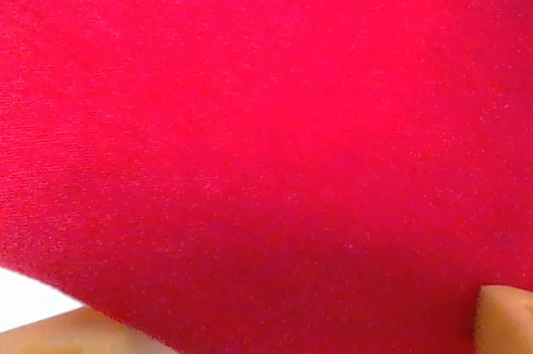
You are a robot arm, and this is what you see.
Operator: Vertical offset of the red cloth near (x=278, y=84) w.r.t. gripper axis, end-effector frame. [cm]
Robot: up 4.0 centimetres
Operator: remaining gripper advance to the red cloth? [cm]
Robot: about 1.4 centimetres
Operator: Give the lateral move that would center the gripper on the red cloth. [cm]
Robot: left 0.9 centimetres
